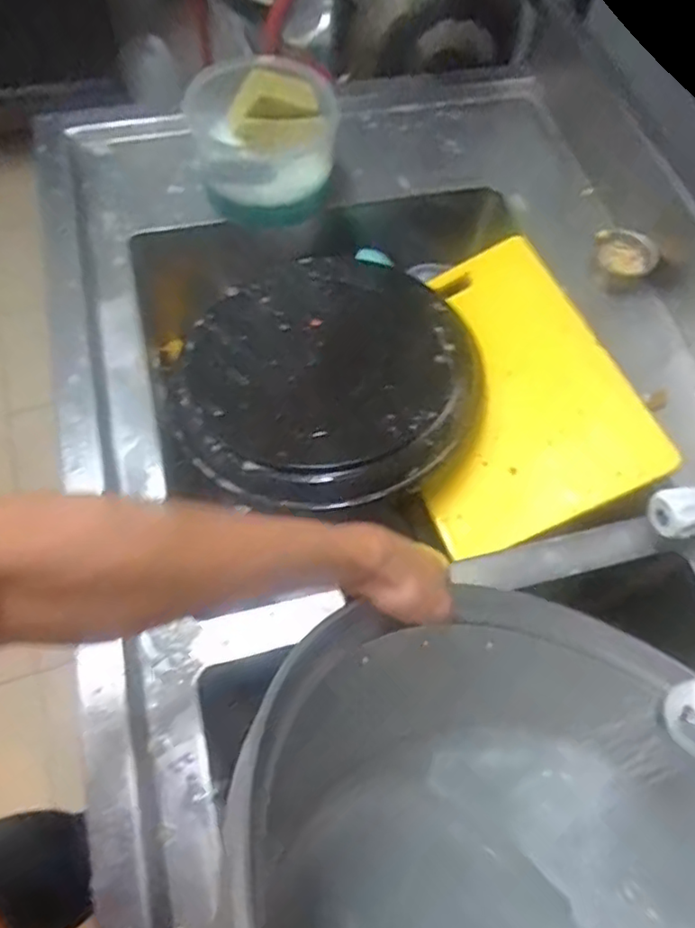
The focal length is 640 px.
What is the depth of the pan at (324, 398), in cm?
67.6
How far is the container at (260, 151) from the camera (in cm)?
78.8
